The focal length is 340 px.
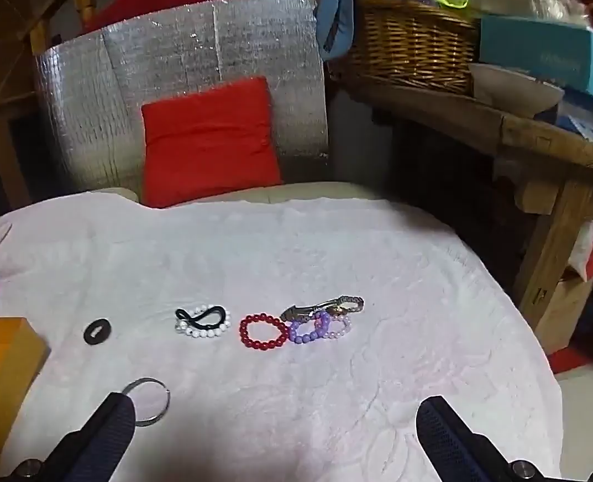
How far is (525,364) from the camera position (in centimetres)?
32.8

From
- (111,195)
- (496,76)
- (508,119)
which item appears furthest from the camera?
(111,195)

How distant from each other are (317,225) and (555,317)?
0.633m

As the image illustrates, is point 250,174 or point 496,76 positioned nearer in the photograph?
point 496,76

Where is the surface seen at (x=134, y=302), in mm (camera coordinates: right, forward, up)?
(-242, 459, -85)

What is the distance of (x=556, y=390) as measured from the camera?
0.961 ft

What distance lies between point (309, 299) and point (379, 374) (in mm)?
148

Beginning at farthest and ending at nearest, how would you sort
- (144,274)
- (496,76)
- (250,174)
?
(250,174) > (144,274) > (496,76)

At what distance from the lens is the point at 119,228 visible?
69.3 cm

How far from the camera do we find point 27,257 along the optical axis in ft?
2.100

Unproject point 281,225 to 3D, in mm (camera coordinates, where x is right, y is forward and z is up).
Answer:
(-29, 636, 30)

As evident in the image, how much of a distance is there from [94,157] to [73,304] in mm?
818

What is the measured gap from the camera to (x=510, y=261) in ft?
2.251

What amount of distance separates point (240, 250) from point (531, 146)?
0.478 m

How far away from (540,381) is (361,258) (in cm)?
32.1

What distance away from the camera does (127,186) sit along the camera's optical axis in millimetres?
1141

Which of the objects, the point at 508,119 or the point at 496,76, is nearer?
the point at 508,119

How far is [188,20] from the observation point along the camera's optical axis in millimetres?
884

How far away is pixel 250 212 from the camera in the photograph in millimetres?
702

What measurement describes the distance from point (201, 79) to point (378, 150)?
65.6 centimetres

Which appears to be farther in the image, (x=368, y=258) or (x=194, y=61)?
(x=194, y=61)

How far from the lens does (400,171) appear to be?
46.90 inches

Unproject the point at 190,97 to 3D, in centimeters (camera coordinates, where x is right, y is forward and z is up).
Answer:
(-32.7, 98.8, 47.3)
